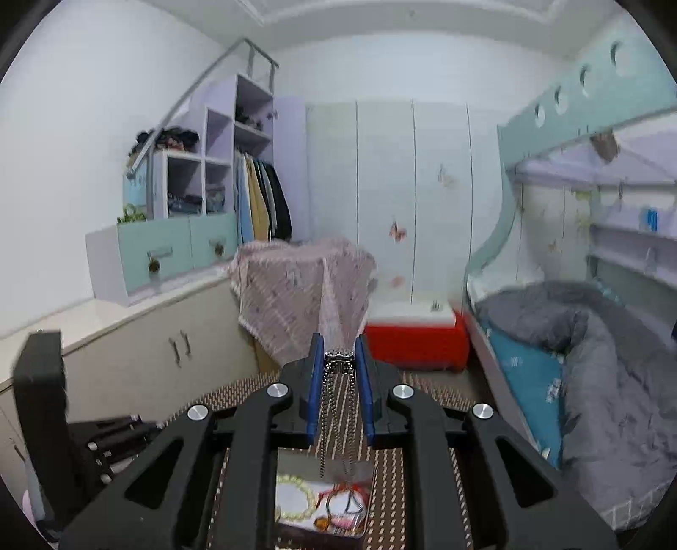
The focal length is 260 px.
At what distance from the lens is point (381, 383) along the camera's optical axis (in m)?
0.082

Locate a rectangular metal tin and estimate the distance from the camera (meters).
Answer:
(292, 461), 0.244 meters

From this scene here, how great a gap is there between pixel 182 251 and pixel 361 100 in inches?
59.63

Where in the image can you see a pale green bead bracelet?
(296, 499)

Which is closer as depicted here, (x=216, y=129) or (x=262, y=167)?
(x=216, y=129)

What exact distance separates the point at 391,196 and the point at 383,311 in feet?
2.477

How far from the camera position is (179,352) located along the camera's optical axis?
83.1 centimetres

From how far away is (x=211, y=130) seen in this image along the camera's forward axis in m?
1.217

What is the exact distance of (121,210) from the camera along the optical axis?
3.037 feet

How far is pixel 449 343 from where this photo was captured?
4.688 ft

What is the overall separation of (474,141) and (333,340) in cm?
154.7

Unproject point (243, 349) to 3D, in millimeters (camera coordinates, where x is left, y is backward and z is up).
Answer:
(488, -1262, -378)

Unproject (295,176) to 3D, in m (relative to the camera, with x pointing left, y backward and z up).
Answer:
(0.290, -1.687, 0.681)

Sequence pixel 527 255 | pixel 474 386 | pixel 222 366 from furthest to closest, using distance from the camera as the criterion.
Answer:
pixel 527 255
pixel 474 386
pixel 222 366

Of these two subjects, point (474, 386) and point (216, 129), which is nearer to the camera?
point (216, 129)

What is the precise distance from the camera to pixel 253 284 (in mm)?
1222

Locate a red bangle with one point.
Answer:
[344,493]

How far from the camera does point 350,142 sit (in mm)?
1631

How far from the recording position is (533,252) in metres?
1.467

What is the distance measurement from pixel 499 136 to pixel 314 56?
1500 millimetres

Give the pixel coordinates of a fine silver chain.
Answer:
(328,405)
